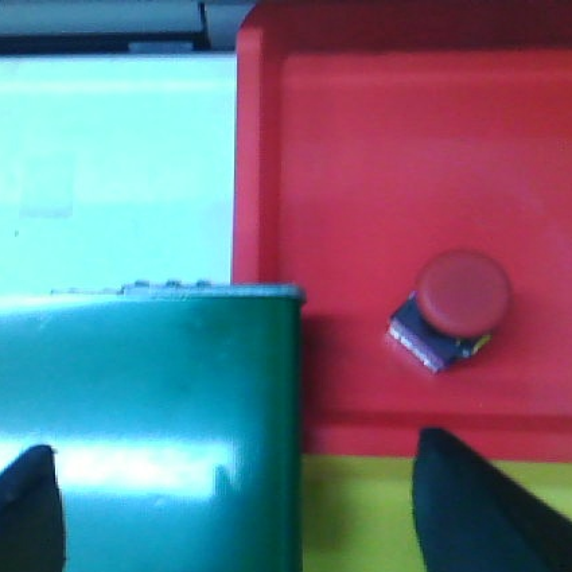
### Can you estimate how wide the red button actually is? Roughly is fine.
approx. 37 mm

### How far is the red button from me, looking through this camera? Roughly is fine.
approx. 270 mm

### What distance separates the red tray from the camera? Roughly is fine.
approx. 376 mm

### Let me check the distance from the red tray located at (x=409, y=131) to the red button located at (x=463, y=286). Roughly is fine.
approx. 139 mm

